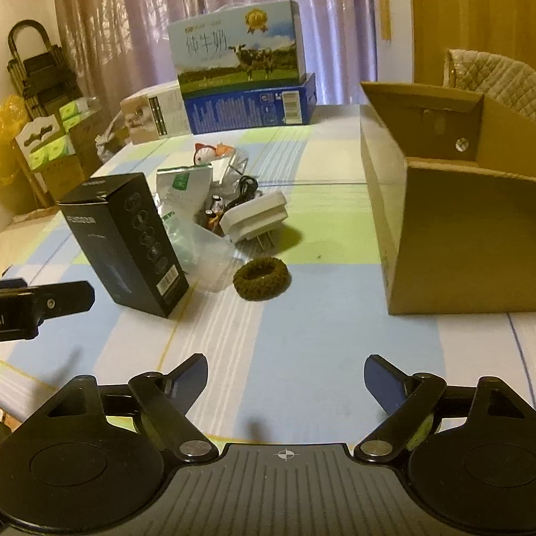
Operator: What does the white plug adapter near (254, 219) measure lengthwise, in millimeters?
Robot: 69 mm.
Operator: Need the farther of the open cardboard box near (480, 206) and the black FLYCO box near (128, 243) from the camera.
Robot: The black FLYCO box.
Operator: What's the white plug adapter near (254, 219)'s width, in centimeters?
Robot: 3.6 cm.
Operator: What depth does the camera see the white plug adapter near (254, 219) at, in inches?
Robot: 11.7 in.
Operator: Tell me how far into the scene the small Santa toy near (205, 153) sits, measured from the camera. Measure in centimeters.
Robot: 46.2 cm.
